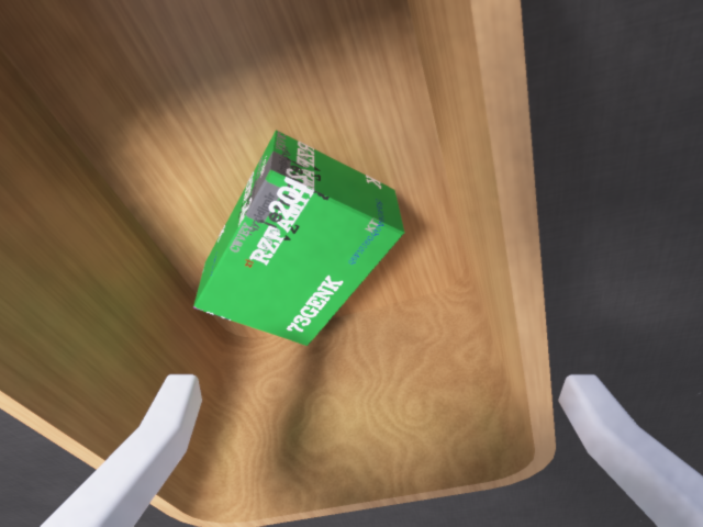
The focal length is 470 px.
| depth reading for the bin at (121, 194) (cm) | 17.3 |
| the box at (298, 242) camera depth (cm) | 15.7 |
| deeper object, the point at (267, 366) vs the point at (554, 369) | point at (554, 369) |
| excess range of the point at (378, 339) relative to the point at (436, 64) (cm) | 9.7 |
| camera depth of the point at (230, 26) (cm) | 13.7 |
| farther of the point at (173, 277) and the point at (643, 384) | point at (643, 384) |
